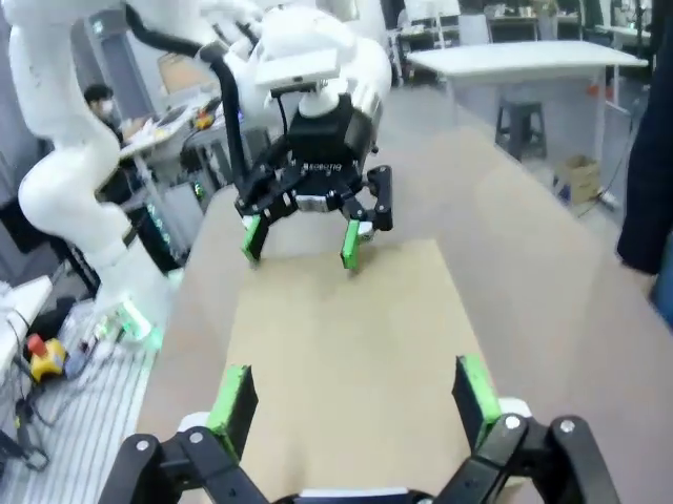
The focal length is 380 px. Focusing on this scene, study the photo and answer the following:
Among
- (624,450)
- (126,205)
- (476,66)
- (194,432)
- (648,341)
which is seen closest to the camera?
(194,432)

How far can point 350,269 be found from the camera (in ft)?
1.143

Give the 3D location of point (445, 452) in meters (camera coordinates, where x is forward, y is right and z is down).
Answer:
(0.200, 0.064, 0.114)

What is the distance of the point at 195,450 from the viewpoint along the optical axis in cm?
9.3

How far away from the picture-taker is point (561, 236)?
0.441m

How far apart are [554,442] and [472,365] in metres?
0.042

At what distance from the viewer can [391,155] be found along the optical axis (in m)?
0.743

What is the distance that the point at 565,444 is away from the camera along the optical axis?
8.2 cm

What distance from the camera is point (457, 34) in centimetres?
381.0

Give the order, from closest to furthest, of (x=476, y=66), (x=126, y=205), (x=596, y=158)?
(x=476, y=66)
(x=596, y=158)
(x=126, y=205)

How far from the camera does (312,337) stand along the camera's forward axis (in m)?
0.293

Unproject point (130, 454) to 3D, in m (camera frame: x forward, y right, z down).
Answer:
(0.084, -0.056, 0.053)

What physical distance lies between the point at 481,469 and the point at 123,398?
27.02 inches

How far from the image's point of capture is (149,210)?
2053 millimetres

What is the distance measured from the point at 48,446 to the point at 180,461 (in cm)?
71.5

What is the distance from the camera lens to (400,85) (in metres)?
4.236

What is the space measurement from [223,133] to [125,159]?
28.50 inches

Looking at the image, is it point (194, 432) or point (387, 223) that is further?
point (387, 223)

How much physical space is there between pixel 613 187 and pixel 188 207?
2623 millimetres

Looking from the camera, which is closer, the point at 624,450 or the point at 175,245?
the point at 624,450

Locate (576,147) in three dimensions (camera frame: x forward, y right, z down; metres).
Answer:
(2.178, 1.644, -0.775)

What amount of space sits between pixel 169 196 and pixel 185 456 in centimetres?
235.2

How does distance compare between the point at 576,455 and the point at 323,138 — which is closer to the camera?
the point at 576,455
